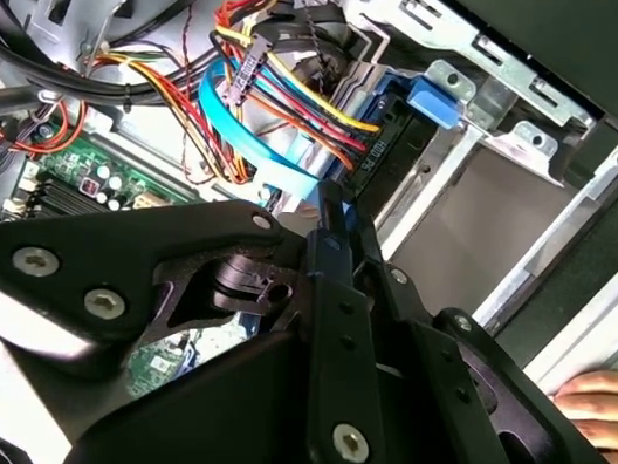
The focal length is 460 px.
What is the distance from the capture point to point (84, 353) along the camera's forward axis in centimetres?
6.8

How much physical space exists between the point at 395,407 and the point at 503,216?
0.16 meters

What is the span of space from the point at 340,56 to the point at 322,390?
0.21 metres

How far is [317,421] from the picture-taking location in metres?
0.07

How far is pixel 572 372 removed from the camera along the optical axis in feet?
1.24

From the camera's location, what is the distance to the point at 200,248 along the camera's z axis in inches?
3.76

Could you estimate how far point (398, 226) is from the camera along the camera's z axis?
0.17 m

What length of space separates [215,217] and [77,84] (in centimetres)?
16.7

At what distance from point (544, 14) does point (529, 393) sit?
10.1 cm

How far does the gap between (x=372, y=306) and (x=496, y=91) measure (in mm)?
89

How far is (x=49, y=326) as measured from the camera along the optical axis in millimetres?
66

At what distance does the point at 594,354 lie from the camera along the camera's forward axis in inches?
14.64

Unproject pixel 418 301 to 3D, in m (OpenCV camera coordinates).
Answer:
(0.028, 0.018, 0.120)

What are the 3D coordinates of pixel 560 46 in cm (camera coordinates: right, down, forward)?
(7.1, -5.2, 13.1)

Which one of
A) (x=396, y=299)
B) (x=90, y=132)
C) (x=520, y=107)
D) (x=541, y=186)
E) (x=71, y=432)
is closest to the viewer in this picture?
(x=71, y=432)

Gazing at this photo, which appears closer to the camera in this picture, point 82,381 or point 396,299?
point 82,381

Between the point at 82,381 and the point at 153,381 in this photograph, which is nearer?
the point at 82,381

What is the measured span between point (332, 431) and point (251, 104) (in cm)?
26.2

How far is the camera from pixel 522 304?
160mm

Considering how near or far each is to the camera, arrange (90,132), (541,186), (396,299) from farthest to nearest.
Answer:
(90,132) → (541,186) → (396,299)

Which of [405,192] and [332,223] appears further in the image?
[405,192]

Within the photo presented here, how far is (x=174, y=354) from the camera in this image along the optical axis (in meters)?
0.35

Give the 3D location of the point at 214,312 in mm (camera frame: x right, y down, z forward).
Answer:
(-24, 20, 117)
